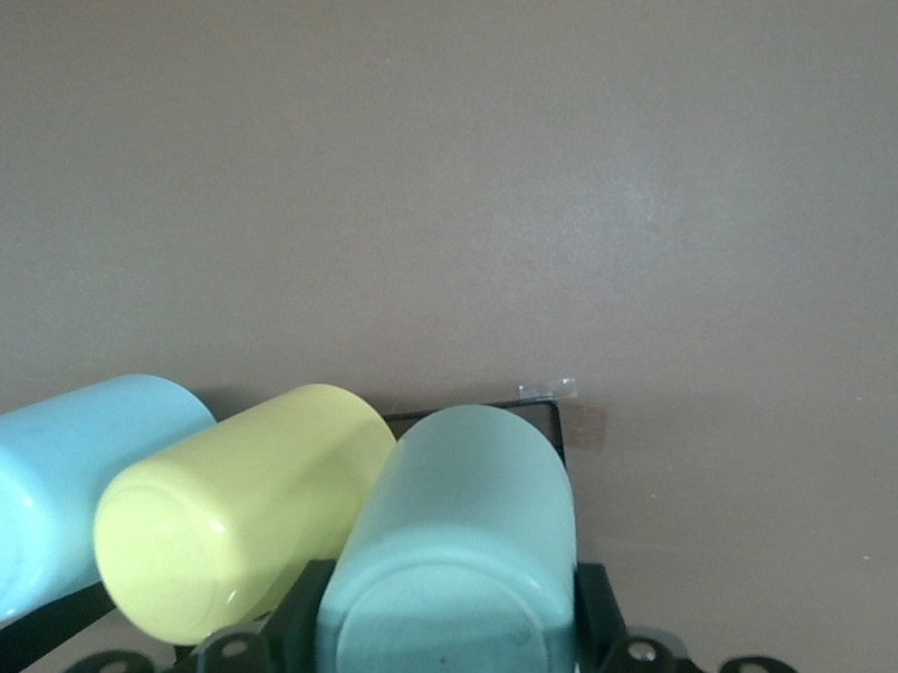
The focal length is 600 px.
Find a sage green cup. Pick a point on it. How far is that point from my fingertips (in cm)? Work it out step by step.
Where the fingertips would meet: pixel (459, 591), depth ≈ 16.4 cm
Sage green cup: pixel (457, 594), depth ≈ 12.0 cm
Ahead = object depth − fingertip depth = 12.0 − 16.4 = -4.4 cm
Right of the fingertips ≈ 0.2 cm
Down from the fingertips ≈ -1.5 cm
Total distance = √(ahead² + right² + down²) = √((-4.4)² + 0.2² + (-1.5)²) = 4.7 cm
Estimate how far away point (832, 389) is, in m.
0.32
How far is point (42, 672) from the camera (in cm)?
35.0
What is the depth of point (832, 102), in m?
0.30
